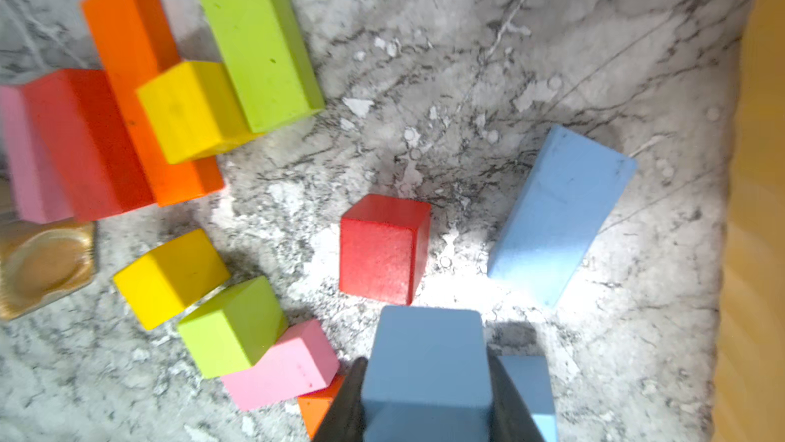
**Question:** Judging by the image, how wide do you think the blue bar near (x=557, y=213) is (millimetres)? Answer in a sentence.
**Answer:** To grasp the blue bar near (x=557, y=213), the gripper must open about 30 millimetres.

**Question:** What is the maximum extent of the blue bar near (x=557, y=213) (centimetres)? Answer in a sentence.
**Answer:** Lengthwise, the blue bar near (x=557, y=213) comes in at around 5.7 centimetres.

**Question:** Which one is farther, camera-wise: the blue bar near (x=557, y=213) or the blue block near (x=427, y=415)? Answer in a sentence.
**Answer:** Ranking the blue bar near (x=557, y=213) and the blue block near (x=427, y=415) by depth, the farther comes out as the blue bar.

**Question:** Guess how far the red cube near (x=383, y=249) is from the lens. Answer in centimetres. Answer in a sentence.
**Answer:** The range from the camera to the red cube near (x=383, y=249) is 12.4 centimetres.

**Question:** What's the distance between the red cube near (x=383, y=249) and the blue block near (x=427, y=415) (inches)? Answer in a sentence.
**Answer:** As the crow flies, the red cube near (x=383, y=249) to the blue block near (x=427, y=415) is 2.3 inches.

